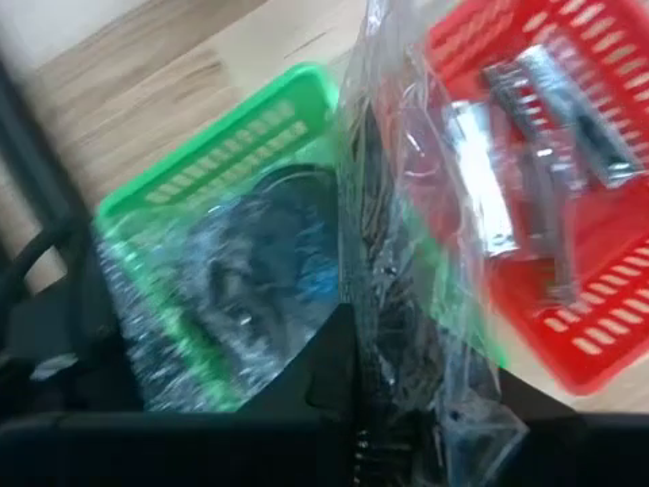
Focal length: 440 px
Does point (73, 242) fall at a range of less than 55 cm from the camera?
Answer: yes
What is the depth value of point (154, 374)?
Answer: The distance from the camera to point (154, 374) is 18.8 cm.
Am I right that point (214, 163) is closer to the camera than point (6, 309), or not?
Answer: yes
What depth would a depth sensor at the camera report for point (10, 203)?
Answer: Point (10, 203) appears at a camera distance of 24.9 cm.
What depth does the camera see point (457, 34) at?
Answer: In camera coordinates, point (457, 34) has a depth of 17.8 cm.
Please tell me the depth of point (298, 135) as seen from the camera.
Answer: As far as I can tell, point (298, 135) is 19.4 cm from the camera.
